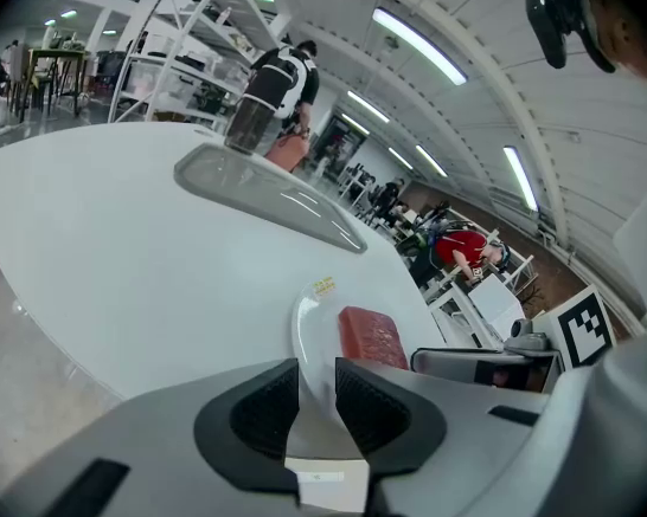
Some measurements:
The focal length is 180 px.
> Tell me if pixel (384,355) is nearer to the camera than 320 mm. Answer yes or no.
Yes
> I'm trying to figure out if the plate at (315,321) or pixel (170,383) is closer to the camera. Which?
pixel (170,383)
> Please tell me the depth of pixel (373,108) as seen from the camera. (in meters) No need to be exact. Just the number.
3.61
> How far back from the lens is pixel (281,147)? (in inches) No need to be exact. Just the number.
60
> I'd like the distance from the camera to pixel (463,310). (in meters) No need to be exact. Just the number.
0.97
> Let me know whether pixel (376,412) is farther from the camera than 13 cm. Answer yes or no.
No
